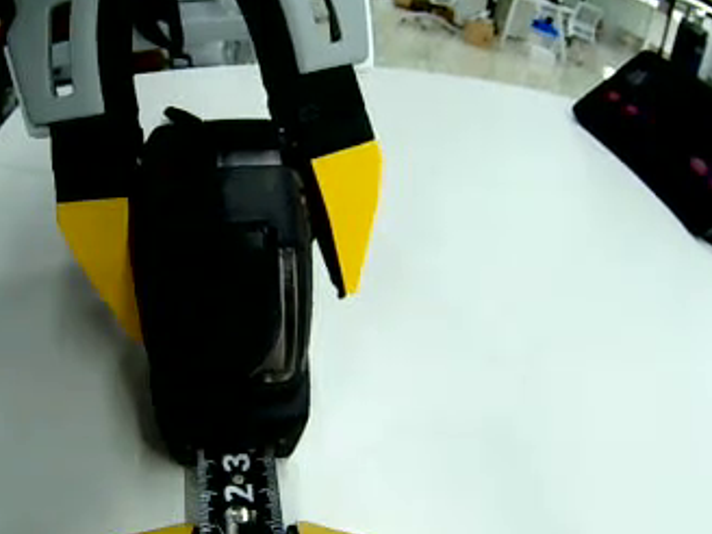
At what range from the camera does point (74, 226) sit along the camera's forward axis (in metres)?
0.107

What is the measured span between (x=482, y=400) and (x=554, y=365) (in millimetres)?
46

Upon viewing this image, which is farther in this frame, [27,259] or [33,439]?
[27,259]

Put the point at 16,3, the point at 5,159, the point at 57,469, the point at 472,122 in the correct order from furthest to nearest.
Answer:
the point at 472,122
the point at 5,159
the point at 57,469
the point at 16,3

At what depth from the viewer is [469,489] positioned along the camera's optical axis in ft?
0.472

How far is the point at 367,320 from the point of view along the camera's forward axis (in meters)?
0.192

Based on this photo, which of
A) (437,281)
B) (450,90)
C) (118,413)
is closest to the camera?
(118,413)

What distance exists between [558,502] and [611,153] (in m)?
0.379

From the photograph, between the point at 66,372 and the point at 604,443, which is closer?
the point at 66,372

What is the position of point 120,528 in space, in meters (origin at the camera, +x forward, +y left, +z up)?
(0.110, 0.068, -0.080)

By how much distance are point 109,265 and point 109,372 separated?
5.9cm

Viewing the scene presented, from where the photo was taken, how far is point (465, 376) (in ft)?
0.590

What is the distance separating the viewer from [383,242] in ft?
0.762

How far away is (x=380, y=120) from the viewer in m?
0.345

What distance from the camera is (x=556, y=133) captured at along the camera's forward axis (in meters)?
0.409

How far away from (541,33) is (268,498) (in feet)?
14.760

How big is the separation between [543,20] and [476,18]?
76.8 centimetres

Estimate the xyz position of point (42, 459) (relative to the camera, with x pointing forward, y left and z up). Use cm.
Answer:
(11.8, 10.2, -6.5)

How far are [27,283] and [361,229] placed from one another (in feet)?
0.512

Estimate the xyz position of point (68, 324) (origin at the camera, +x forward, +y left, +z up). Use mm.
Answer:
(161, 117, -23)

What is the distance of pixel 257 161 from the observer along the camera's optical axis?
114mm

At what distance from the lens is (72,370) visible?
0.479ft
